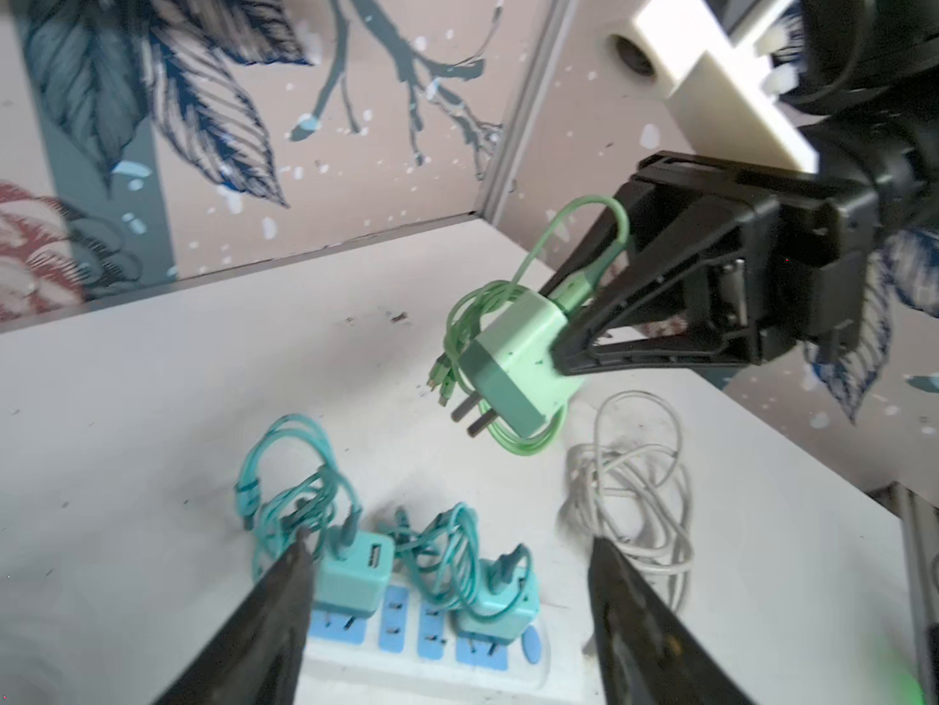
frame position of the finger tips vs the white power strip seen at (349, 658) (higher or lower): Higher.
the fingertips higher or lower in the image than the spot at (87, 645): Higher.
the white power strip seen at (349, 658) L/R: Left.
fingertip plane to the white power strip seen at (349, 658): 7.3 centimeters.
